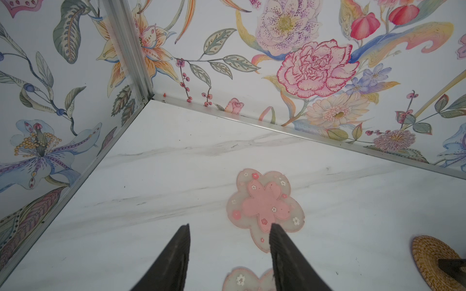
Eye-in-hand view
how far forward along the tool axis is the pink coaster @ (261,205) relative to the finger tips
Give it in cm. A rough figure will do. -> 18
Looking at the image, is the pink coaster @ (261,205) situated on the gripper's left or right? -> right
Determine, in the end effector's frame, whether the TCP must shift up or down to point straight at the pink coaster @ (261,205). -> down
